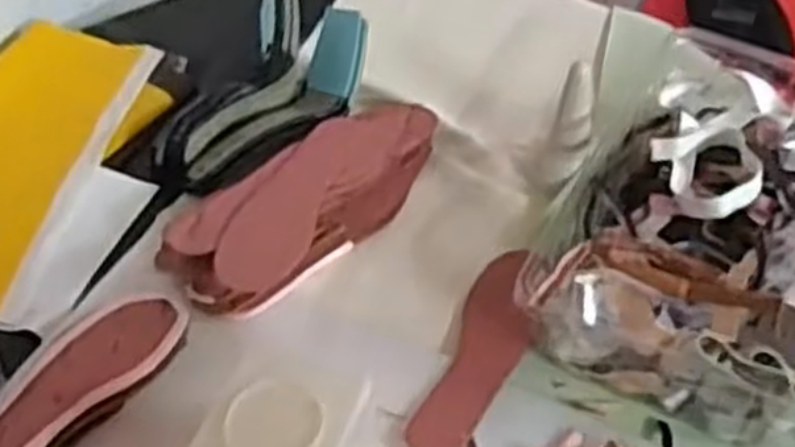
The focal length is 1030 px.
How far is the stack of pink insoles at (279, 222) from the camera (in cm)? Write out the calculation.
Edges: (180, 286), (437, 119)
Actual size ≈ 28.0 cm
Apparent size = √((437 − 180)² + (286 − 119)²) = 306 px
Depth = focal length × actual size / apparent size = 1030 × 28.0 / 306 = 94.2 cm
